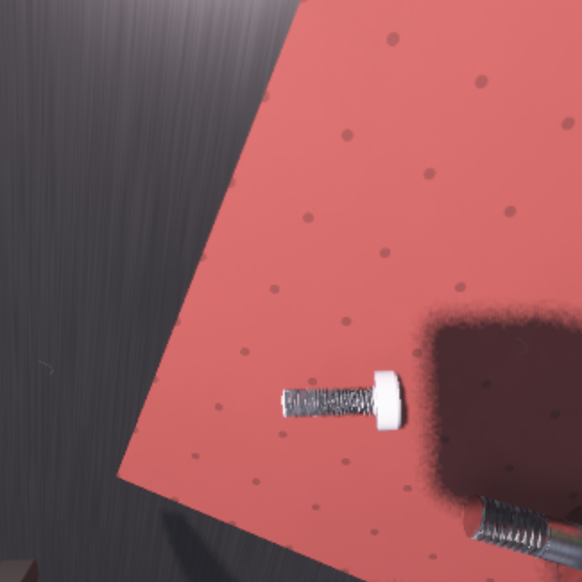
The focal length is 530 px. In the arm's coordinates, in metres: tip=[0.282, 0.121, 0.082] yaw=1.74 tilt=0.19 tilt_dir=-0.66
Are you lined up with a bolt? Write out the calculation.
Bolt: at (350, 402)
Spot straight below the gripper: (320, 418)
Error right in the image ≈ 0.007 m
Error up in the image ≈ 0.013 m
Image right, in the arm's axes = (cos(yaw), sin(yaw)) = (cos(1.74), sin(1.74)) = (-0.168, 0.986)
Image up, in the arm's axes = (-sin(yaw), cos(yaw)) = (-0.986, -0.168)
Move = error right × image right + error up × image up = 0.007 × (-0.168, 0.986) + 0.013 × (-0.986, -0.168) = (-0.014, 0.005) m
New position = tip + move = (0.282, 0.121) + (-0.014, 0.005) = (0.268, 0.126) m
Distance to move = √((-0.014)² + 0.005²) = 0.015 m
Lined up (within 0.02 m)? 0.015 < 0.02, so yes
